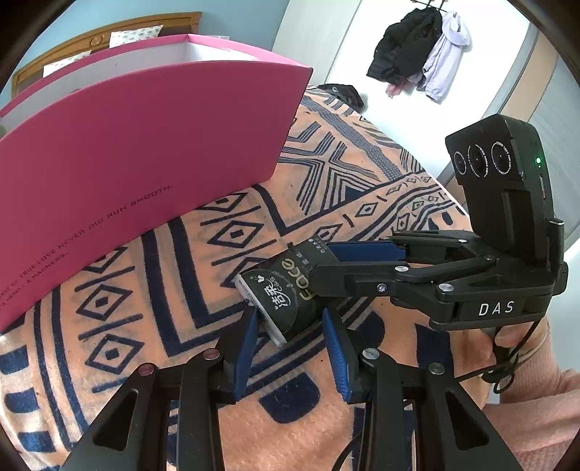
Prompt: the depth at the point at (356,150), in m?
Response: It's roughly 0.282 meters from the lens.

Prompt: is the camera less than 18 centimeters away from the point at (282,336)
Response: Yes.

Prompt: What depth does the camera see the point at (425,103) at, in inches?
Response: Its depth is about 36.9 inches.

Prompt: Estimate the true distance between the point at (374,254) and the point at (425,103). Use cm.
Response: They're about 142.5 centimeters apart.

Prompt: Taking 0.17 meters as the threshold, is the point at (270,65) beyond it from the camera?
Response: No.

